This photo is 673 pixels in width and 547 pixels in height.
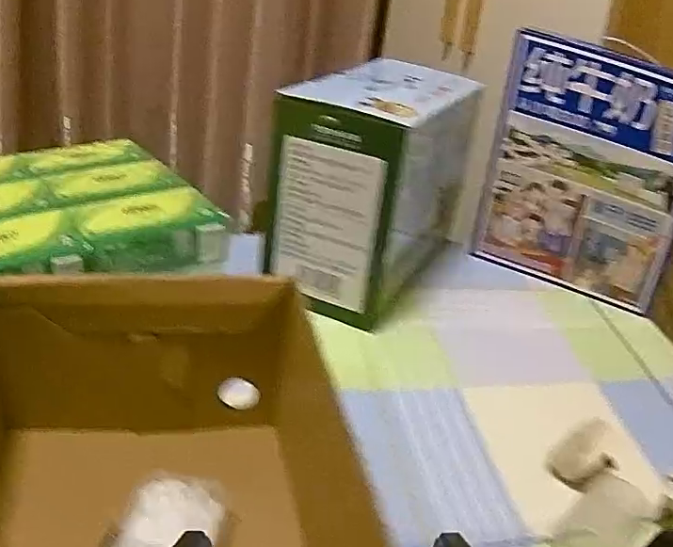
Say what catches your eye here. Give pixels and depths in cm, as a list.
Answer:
- open cardboard box (317, 382): 38.7 cm
- checked tablecloth (541, 361): 65.1 cm

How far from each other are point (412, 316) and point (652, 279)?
11.45 inches

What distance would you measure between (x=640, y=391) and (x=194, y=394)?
42.1 cm

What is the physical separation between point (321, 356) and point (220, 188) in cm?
125.0

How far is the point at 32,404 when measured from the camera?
45.5 cm

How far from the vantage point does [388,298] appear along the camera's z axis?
0.660 m

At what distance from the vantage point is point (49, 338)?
43.4 centimetres

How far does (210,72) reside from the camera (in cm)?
146.7

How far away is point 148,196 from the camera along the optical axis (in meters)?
0.623

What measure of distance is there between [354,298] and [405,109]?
6.96 inches

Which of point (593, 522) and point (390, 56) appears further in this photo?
point (390, 56)

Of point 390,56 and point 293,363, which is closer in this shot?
point 293,363

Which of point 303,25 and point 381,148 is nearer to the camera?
point 381,148

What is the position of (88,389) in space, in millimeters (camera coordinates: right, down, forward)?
(-171, 76, 458)

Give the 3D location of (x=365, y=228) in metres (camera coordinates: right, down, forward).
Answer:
(0.025, -0.039, 0.609)

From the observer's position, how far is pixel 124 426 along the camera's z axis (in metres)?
0.479

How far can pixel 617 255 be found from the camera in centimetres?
74.9

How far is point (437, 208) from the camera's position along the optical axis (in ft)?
2.437
